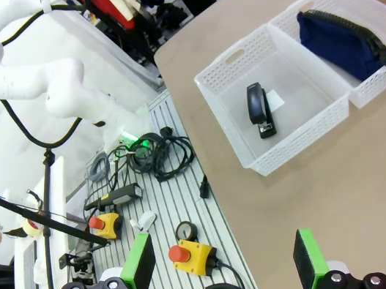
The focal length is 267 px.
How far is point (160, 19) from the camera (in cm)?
323.0
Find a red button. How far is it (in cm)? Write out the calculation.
Pixel: (176, 254)
Opposite edges: (168, 253), (190, 253)
Apparent span = 190 − 168 = 22 px
Physical span ≈ 4.8 cm
Depth = focal length × physical span / apparent span = 267 × 4.8 / 22 = 58.3 cm
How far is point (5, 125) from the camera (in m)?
1.43
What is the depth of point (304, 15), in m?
0.47
